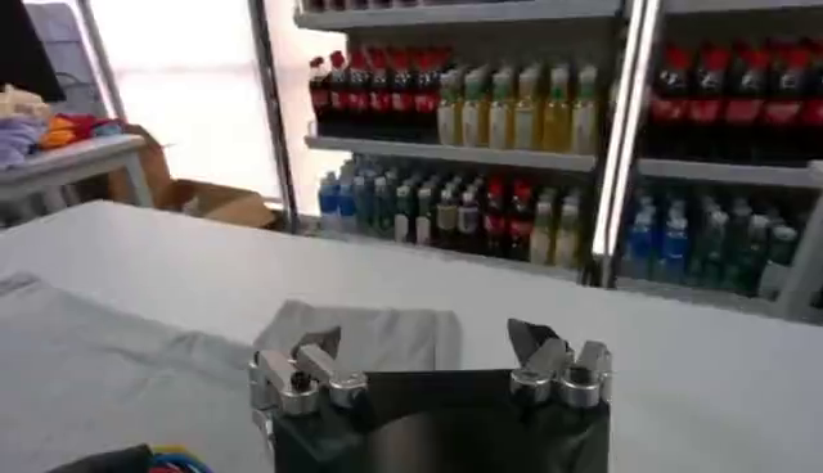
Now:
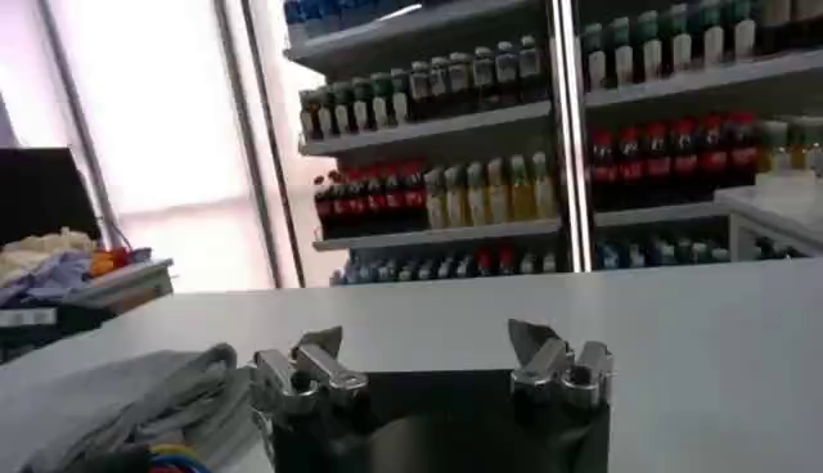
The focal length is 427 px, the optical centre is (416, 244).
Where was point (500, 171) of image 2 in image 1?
[536, 84]
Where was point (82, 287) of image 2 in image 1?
[25, 163]
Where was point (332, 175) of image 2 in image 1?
[334, 57]
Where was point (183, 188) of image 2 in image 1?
[181, 46]
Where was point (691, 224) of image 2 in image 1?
[757, 188]
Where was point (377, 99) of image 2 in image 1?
out of view
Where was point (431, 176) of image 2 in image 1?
[449, 78]
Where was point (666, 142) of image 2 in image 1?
[765, 76]
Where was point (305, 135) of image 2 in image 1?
[303, 2]
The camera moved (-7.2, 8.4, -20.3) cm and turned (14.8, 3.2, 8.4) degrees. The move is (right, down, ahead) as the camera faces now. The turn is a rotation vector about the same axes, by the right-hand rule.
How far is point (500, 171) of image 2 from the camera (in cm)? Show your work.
Same point in image 1: (536, 84)
Lens distortion: small
Corrected for the turn = (536, 84) rotated by (-14.8, -3.2, -8.4) degrees = (489, 189)
Disparity in y = 189 - 171 = 18 px
Pixels from centre = 189 - 244 = -55 px
Depth = (focal length * move down - pixels from centre * move ahead) / disparity = (427 * 8.4 - (-55) * (-20.3)) / 18 = (3586.8 - 1116.5) / 18 = 2470.3 / 18 = 137.2 cm
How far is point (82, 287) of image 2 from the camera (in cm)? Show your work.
Same point in image 1: (25, 163)
Lens distortion: small
Corrected for the turn = (25, 163) rotated by (-14.8, -3.2, -8.4) degrees = (-22, 336)
Disparity in x = -22 - 82 = -104 px
Pixels from centre = -22 - 416 = -438 px
Depth = (focal length * move right - pixels from centre * move ahead) / disparity = (427 * (-7.2) - (-438) * (-20.3)) / (-104) = (-3074.4 - 8891.4) / (-104) = -11965.8 / (-104) = 115.1 cm
